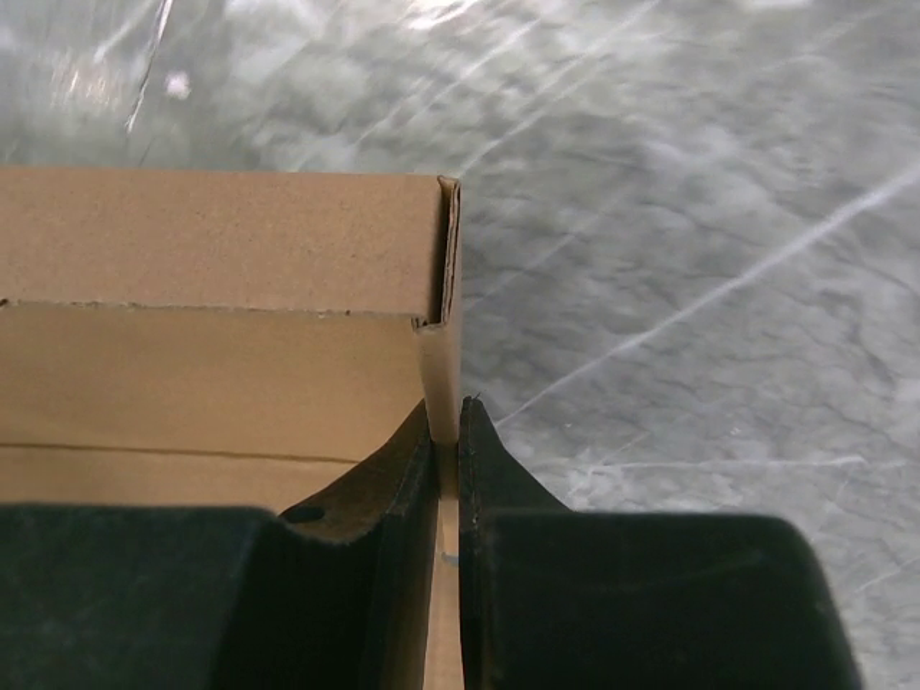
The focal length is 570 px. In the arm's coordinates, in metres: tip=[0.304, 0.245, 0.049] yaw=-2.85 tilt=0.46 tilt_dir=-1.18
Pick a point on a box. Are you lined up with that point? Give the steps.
Box: pixel (132, 301)
Where the gripper would land: (461, 352)
Gap right in the image ≈ -0.039 m
Gap up in the image ≈ 0.050 m
Image right, in the arm's axes = (cos(yaw), sin(yaw)) = (cos(-2.85), sin(-2.85)) = (-0.958, -0.287)
Image up, in the arm's axes = (-sin(yaw), cos(yaw)) = (0.287, -0.958)
Move = gap right * image right + gap up * image up = -0.039 * (-0.958, -0.287) + 0.050 * (0.287, -0.958) = (0.052, -0.037) m
Goal = tip + move = (0.304, 0.245) + (0.052, -0.037) = (0.356, 0.208) m
Distance to move = sqrt(0.052^2 + (-0.037)^2) = 0.064 m
Lined up (within 0.02 m)? 0.064 >= 0.02, so no
